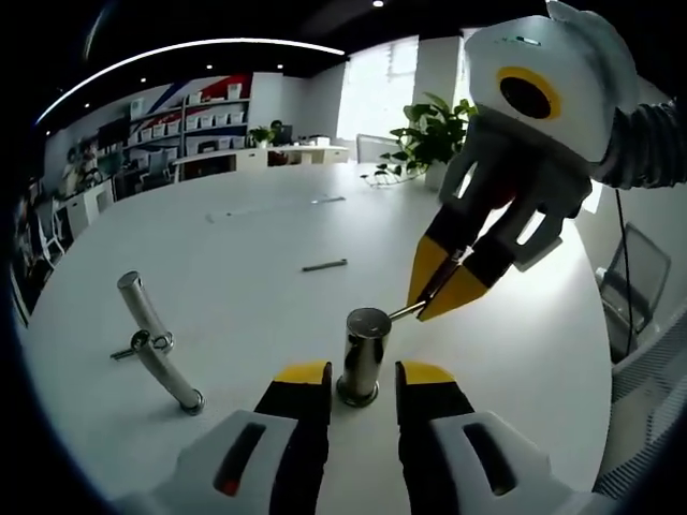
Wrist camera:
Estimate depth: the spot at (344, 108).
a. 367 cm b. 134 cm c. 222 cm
a. 367 cm
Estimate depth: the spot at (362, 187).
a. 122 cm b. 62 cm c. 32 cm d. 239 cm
b. 62 cm
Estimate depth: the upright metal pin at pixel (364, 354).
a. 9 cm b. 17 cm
a. 9 cm
